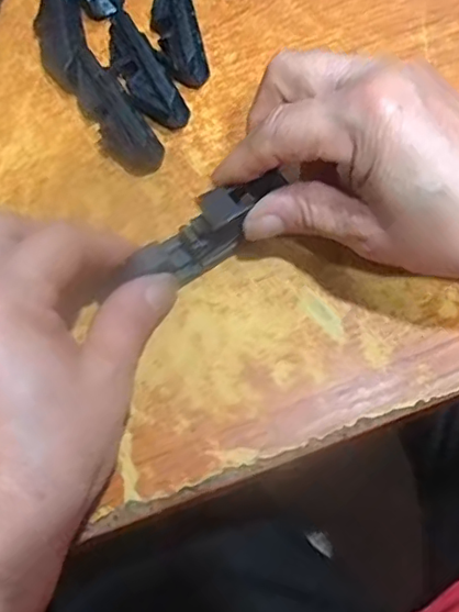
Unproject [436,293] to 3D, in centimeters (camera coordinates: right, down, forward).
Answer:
(9.1, -0.5, 27.3)

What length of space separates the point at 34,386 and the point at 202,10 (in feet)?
0.788

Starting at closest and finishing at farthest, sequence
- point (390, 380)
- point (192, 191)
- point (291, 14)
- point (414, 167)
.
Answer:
point (414, 167)
point (390, 380)
point (192, 191)
point (291, 14)

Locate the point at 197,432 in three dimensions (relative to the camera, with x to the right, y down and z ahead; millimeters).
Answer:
(-13, 51, 260)

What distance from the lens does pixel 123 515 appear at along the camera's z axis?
9.81 inches

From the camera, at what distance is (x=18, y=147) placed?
1.049ft

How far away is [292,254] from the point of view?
28.4cm

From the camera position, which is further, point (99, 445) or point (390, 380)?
point (390, 380)

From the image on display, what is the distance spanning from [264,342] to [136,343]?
0.184 feet

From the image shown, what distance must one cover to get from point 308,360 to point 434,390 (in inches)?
2.07

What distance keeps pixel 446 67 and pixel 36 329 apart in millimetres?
246

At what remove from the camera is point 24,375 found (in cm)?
20.5

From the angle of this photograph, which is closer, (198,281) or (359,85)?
(359,85)

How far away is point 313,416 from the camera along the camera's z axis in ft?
0.844

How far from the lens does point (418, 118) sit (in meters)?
0.208

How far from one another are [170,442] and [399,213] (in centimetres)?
12.8

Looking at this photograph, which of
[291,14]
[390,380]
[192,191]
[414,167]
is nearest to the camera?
[414,167]

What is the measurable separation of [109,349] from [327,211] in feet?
0.328

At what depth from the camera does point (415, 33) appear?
1.078 ft

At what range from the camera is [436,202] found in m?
0.212

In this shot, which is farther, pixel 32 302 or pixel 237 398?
pixel 237 398

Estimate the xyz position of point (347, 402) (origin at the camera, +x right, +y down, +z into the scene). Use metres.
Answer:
(0.048, 0.039, 0.258)

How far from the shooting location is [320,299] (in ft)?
0.904
